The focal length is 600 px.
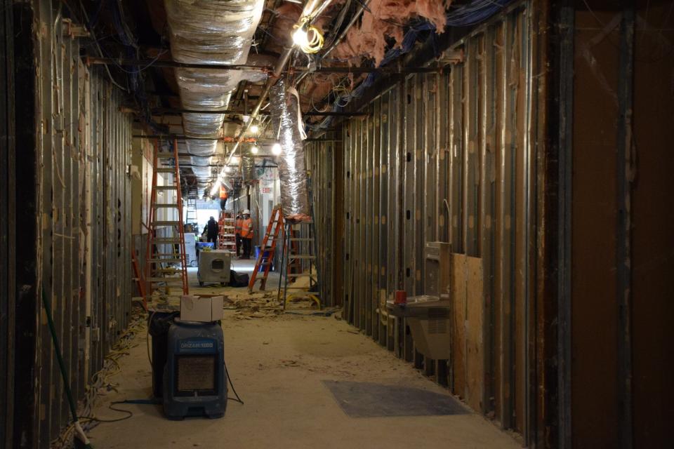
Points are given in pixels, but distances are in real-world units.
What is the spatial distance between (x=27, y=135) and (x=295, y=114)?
4.56 metres

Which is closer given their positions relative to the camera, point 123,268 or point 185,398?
point 185,398

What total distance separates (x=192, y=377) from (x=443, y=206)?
106 inches

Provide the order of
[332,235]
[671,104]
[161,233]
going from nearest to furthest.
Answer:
[671,104] → [332,235] → [161,233]

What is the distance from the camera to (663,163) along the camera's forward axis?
3.80m

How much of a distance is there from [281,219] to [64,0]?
7.70 m

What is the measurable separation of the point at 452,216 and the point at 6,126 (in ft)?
12.1

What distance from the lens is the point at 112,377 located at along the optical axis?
5.88 meters

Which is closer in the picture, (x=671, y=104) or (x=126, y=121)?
(x=671, y=104)

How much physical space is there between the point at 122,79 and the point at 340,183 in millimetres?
3992

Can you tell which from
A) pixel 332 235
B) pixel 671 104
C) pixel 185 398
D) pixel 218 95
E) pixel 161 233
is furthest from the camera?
pixel 161 233

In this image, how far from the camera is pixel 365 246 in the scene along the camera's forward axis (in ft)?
27.0

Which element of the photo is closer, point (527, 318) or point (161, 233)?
point (527, 318)

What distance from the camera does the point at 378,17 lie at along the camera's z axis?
17.2 ft

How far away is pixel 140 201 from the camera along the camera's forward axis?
10.4m

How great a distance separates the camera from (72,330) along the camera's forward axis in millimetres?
4625

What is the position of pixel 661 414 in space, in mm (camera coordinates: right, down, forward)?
(2059, 1211, 3789)

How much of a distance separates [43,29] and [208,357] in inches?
104

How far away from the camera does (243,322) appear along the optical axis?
29.4ft

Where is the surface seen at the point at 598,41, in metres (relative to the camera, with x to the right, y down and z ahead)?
(1.69, -1.18, 3.86)

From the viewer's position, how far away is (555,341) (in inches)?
153

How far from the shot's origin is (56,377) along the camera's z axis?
4.08 m

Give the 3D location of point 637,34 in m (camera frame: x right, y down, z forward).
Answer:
(1.92, -1.22, 3.82)
